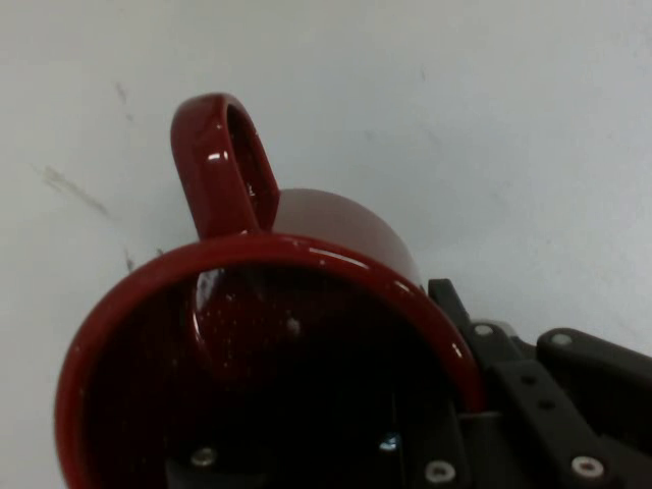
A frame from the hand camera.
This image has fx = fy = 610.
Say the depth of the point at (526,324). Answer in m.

0.224

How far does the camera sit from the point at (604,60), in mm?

225

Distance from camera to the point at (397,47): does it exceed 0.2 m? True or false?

true

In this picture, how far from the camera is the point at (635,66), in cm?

22.2

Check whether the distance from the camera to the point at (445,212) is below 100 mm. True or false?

false

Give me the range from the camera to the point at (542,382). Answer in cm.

11.7

